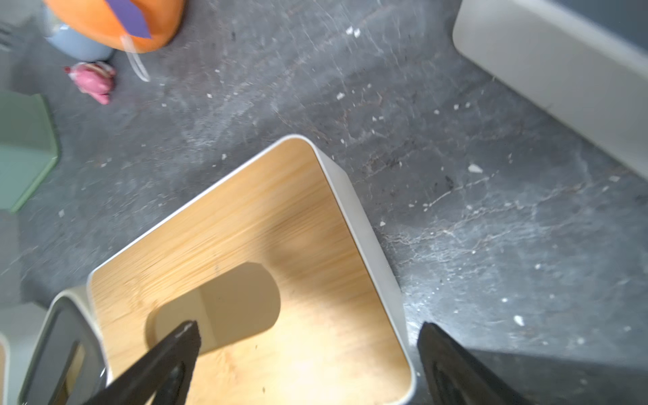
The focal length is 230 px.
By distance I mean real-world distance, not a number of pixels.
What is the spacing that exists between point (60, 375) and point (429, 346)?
1.223 ft

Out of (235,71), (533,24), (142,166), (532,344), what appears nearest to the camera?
(533,24)

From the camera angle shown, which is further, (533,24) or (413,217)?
(413,217)

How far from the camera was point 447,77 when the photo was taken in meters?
0.178

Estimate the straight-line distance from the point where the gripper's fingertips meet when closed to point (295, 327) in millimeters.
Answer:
26

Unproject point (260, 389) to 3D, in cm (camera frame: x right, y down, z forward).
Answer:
(-2.8, 9.6, 12.4)

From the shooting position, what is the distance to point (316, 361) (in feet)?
0.371

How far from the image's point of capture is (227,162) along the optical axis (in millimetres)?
251

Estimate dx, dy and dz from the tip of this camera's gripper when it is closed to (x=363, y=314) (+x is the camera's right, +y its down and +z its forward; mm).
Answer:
(23, -2, 10)

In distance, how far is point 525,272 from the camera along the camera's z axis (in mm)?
162

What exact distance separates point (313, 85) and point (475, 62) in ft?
0.428

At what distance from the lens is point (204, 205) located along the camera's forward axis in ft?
0.455

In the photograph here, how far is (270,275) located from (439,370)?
8.2 cm

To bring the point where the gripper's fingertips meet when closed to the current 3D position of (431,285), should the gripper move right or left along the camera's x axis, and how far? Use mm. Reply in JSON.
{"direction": "right", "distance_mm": 95}

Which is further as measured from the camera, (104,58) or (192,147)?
(104,58)

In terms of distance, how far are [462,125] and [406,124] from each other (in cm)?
4.0

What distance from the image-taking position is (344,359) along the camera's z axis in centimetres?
10.8

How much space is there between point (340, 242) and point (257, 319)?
6.3 cm

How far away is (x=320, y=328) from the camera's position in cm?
11.3

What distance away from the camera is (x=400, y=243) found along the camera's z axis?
0.190 m

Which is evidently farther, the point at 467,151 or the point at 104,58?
the point at 104,58

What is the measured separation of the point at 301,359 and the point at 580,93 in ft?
0.677

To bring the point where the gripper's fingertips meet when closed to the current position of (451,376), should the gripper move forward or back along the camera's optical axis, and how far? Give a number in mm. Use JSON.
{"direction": "back", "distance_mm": 20}

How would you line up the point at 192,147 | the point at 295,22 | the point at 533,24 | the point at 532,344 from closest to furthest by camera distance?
1. the point at 533,24
2. the point at 532,344
3. the point at 295,22
4. the point at 192,147

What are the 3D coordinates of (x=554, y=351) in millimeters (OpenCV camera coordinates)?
(167, 95, 156)

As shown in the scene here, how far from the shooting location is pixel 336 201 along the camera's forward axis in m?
0.109

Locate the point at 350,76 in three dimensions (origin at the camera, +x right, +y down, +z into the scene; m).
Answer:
(0.034, -0.106, 0.204)
